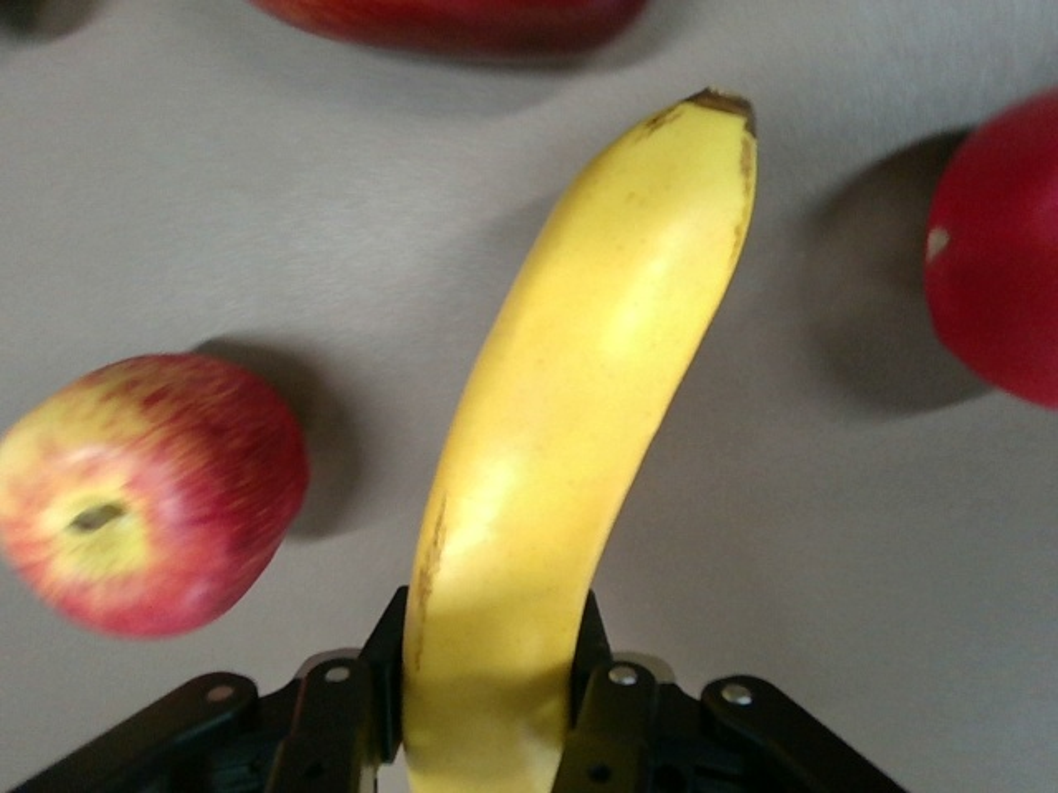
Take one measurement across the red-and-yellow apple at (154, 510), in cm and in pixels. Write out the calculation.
True span ≈ 7.3 cm
Edge pixels: (154, 356), (154, 636)
Span in pixels = 636 - 356 = 280 px
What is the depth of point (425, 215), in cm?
18.7
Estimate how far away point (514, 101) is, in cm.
17.7
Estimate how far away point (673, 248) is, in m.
0.10
